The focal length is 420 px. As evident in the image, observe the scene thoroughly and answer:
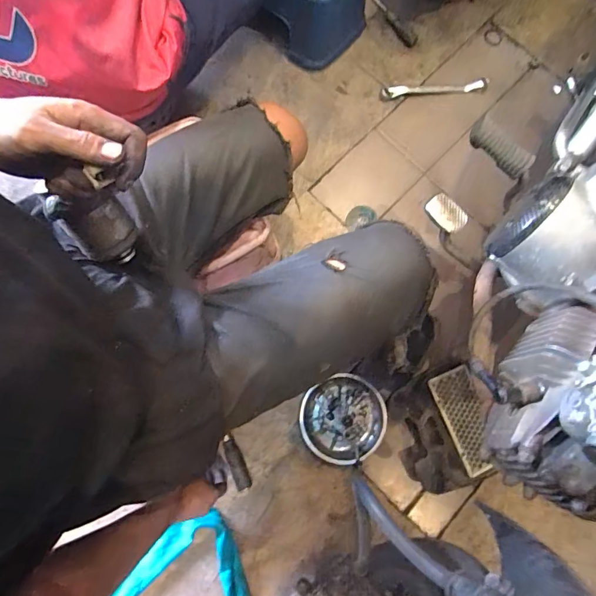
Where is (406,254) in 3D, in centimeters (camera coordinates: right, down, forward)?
(12.3, -4.9, 47.4)

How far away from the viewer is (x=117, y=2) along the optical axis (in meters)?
0.51

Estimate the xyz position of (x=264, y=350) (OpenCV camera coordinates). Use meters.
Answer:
(-0.034, 0.054, 0.434)

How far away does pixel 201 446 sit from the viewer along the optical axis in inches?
16.55

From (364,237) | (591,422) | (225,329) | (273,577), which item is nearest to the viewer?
(591,422)

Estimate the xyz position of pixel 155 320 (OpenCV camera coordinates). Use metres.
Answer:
(-0.146, 0.023, 0.429)

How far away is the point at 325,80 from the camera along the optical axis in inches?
36.10

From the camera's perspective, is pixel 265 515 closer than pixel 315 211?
Yes

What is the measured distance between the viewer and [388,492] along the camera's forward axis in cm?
76.4

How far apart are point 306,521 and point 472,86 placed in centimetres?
95.1

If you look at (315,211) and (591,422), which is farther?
(315,211)

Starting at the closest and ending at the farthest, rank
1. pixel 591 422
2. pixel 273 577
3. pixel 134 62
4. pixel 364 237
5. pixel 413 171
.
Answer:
pixel 591 422
pixel 364 237
pixel 134 62
pixel 273 577
pixel 413 171

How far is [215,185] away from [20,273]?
29.3 centimetres

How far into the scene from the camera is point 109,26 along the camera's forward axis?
0.52 metres

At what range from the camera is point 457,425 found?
29.41 inches

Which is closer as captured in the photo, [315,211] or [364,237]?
[364,237]

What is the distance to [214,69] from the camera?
3.027 ft

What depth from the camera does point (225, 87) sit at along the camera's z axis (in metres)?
0.93

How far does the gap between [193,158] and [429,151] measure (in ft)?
1.90

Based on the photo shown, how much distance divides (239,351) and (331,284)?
4.74 inches

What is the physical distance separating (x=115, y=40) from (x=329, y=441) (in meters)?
0.68

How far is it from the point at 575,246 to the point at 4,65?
0.73 meters

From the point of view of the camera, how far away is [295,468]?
0.75 meters
